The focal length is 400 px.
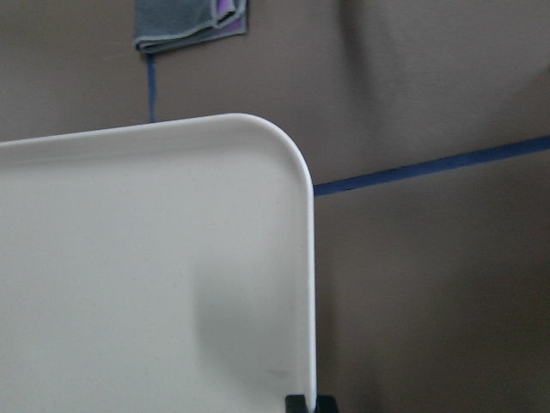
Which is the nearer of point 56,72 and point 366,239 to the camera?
point 366,239

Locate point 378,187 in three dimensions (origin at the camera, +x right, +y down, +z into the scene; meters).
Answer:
(0.084, -0.015, 0.326)

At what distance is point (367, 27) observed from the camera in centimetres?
35.1

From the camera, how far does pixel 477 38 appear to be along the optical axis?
31.6 centimetres

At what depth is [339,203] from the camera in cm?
33.5

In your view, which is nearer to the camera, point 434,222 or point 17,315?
point 17,315

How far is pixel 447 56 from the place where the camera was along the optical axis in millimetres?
322

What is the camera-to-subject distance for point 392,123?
330mm

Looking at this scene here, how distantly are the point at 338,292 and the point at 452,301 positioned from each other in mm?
85

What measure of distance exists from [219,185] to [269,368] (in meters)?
0.090

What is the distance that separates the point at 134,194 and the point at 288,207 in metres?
0.084

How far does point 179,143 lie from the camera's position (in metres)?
0.198

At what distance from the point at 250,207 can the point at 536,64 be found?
10.11 inches

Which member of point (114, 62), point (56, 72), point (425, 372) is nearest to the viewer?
point (425, 372)

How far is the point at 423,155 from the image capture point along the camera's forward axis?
31.7cm

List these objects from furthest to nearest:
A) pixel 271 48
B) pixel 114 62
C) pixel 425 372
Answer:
pixel 114 62 > pixel 271 48 > pixel 425 372

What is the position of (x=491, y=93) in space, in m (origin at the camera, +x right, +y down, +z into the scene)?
(0.165, -0.086, 0.305)

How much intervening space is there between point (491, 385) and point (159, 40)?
431mm

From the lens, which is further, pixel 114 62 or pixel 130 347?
pixel 114 62

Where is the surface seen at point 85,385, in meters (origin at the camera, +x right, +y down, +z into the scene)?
(-0.103, 0.097, 0.214)

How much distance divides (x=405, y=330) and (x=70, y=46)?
49.6 centimetres

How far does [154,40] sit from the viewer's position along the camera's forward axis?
0.423 meters

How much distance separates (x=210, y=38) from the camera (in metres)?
0.409
